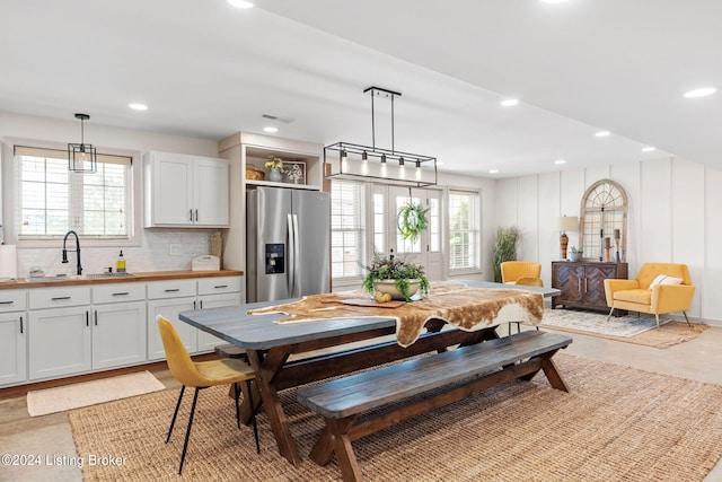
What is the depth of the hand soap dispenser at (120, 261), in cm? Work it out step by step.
Opposite edges: (121, 250), (121, 273)
True span ≈ 24.2 cm
Apparent span = 273 - 250 = 23 px
Focal length ≈ 450 px
Distance from the camera = focal length × true span / apparent span = 450 × 24.2 / 23 = 473.5 cm
